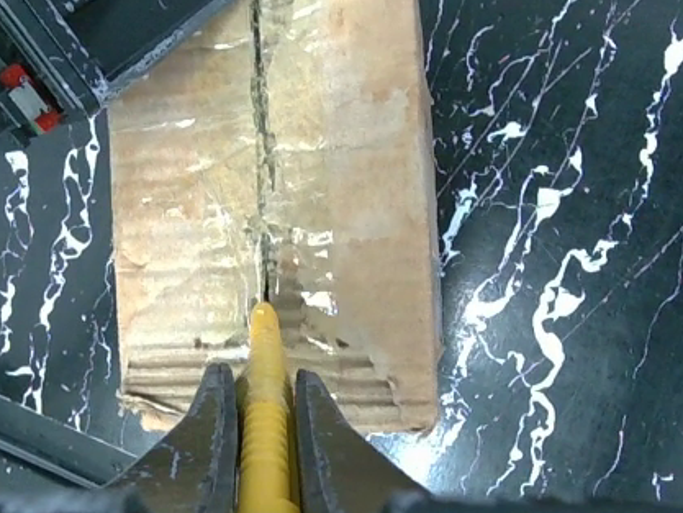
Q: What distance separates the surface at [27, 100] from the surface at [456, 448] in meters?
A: Just about 0.328 meters.
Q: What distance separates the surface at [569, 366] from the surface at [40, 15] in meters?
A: Just about 0.347 meters.
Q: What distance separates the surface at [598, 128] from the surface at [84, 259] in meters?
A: Just about 0.347 meters.
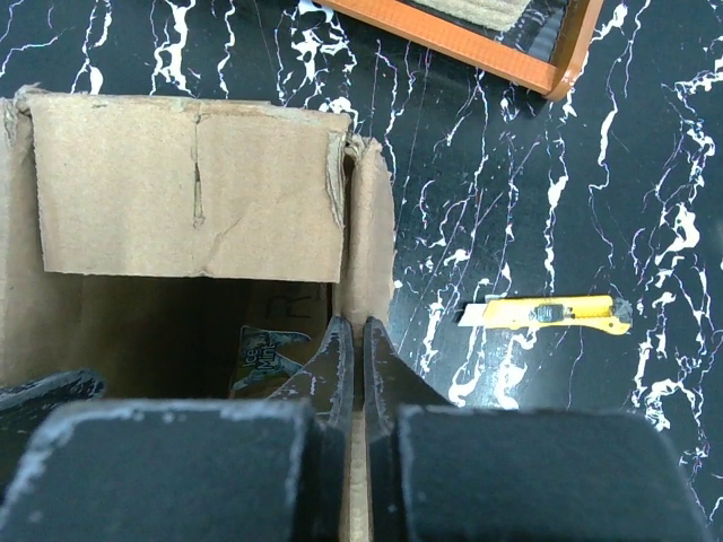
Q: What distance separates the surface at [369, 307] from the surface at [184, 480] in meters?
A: Just about 0.108 meters.
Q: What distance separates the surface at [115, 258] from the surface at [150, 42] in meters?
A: Just about 0.278 meters.
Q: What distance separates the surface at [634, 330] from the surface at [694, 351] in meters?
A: Just about 0.062 meters.
